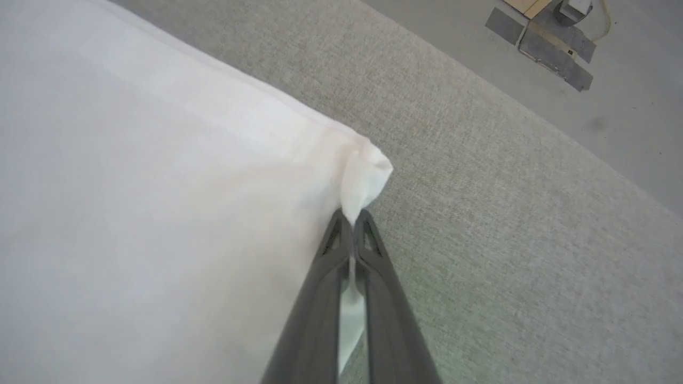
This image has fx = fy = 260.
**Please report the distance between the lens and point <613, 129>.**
roughly 518 mm

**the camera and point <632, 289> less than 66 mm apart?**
nope

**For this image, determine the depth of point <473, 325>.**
roughly 101 mm

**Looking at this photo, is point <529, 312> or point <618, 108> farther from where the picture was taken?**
point <618, 108>

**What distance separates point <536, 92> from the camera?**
roughly 509 mm

